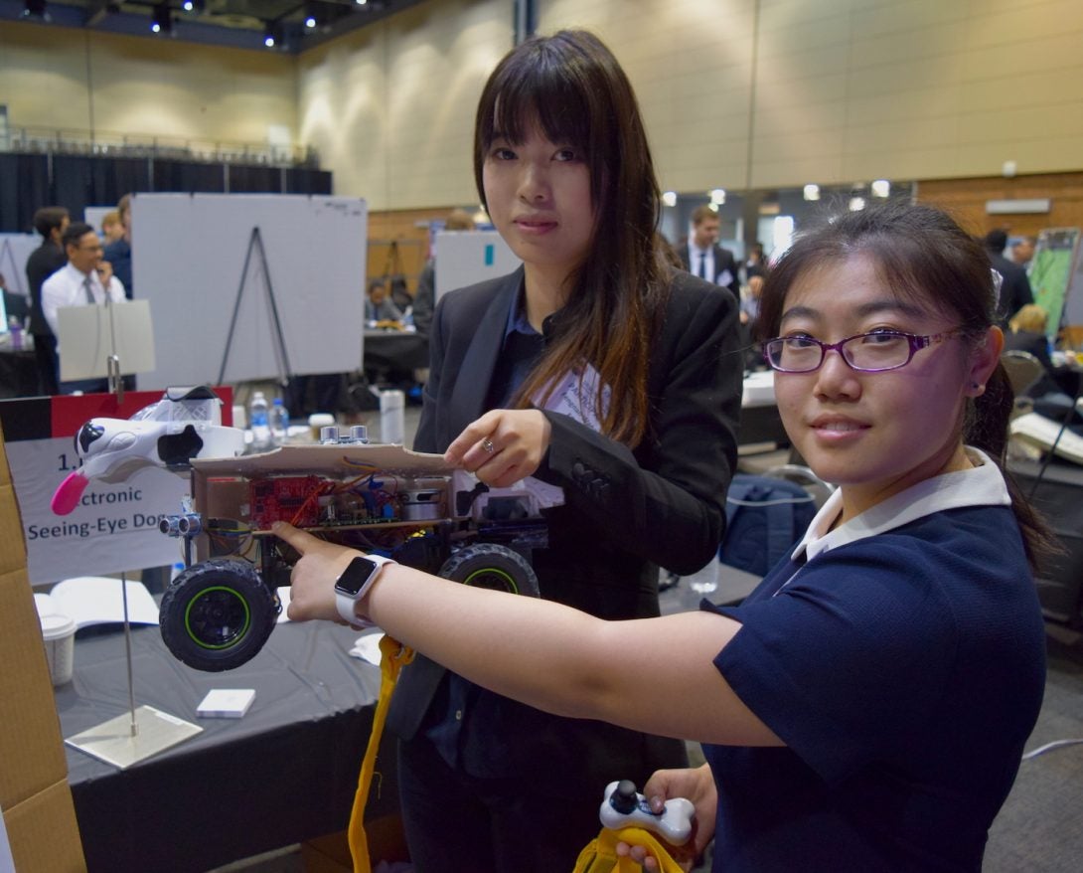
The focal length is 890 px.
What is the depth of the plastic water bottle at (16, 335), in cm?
656.2
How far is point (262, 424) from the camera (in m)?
3.38
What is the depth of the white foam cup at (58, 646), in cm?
148.1
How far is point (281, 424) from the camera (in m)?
3.39
